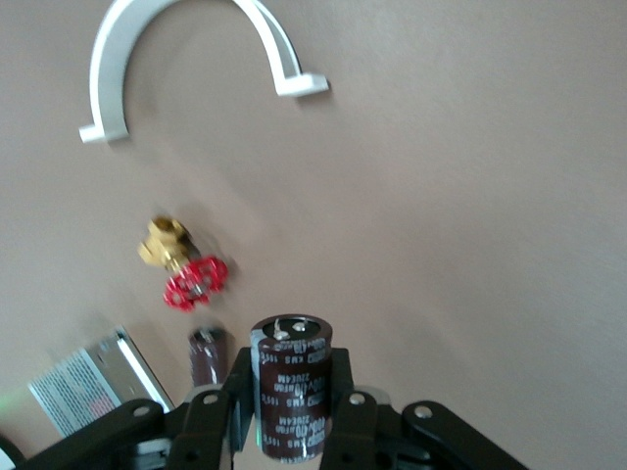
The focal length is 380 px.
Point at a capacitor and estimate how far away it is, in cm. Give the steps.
Location: (208, 342)
Opposite edges: (190, 357), (226, 355)
Apparent size = √((226 - 190)² + (357 - 355)²) = 36 px
Actual size ≈ 3.0 cm
Distance = focal length · actual size / apparent size = 380 · 3.0 / 36 = 31.7 cm
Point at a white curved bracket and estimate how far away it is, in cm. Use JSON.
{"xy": [127, 19], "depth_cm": 26.6}
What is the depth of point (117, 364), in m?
0.35
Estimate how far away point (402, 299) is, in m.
0.27
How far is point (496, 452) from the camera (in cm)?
9.3
